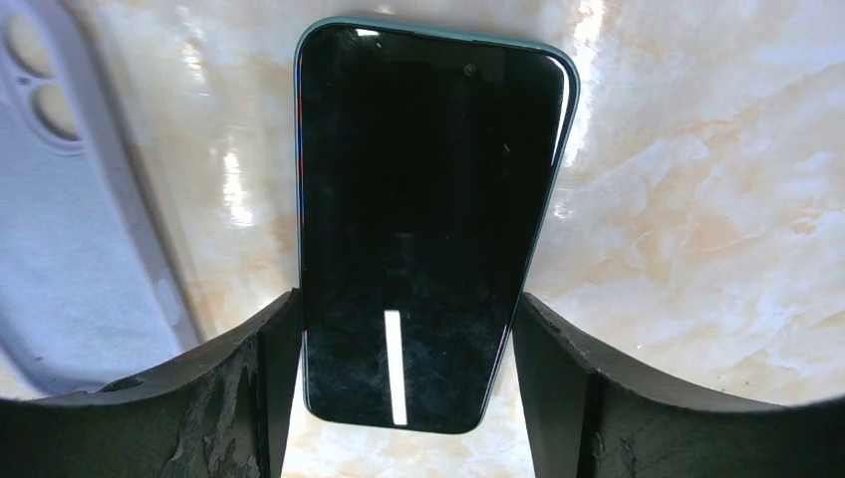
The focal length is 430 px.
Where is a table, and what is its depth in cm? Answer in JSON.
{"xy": [698, 199], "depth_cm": 13.3}
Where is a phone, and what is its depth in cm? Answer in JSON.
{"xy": [428, 229], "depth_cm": 12.7}
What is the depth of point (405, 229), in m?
0.13
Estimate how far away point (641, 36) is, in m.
0.11
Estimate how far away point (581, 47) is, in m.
0.11
